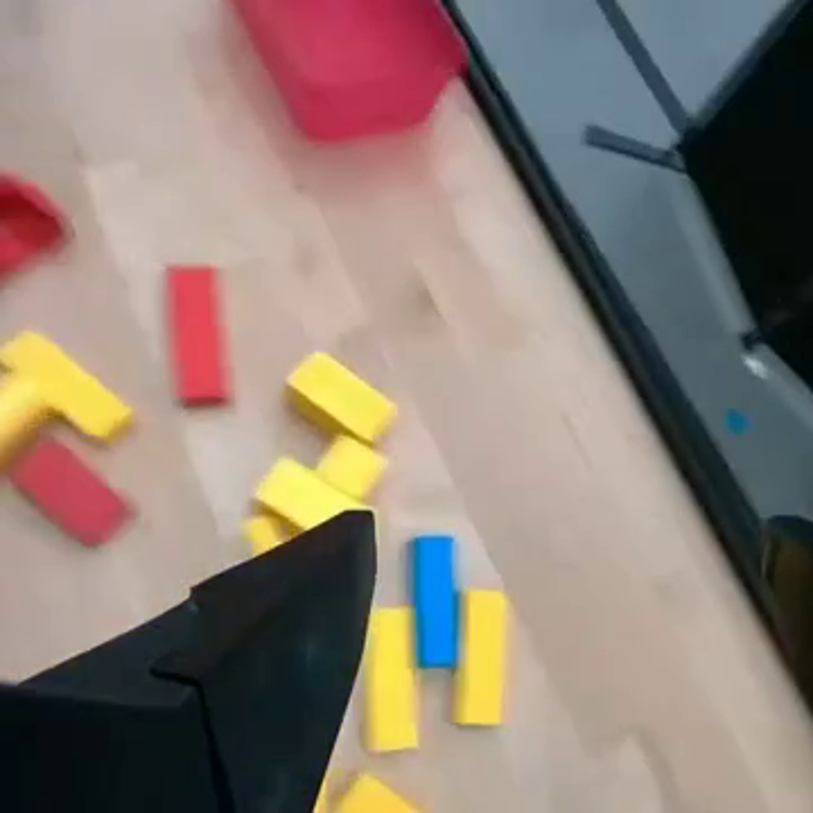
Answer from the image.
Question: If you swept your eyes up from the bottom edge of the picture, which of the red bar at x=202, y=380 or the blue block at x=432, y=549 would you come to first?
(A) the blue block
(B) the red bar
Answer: A

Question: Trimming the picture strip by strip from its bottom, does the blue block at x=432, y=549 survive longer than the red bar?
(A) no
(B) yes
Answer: A

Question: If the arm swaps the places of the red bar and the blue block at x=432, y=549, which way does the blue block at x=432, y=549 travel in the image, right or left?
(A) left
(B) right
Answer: A

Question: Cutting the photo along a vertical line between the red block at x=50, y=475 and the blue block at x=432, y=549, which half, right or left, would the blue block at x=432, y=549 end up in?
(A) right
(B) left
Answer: A

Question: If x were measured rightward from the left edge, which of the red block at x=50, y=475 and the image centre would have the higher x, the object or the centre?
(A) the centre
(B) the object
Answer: A

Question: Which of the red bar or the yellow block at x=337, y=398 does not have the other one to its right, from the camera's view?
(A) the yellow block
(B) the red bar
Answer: A

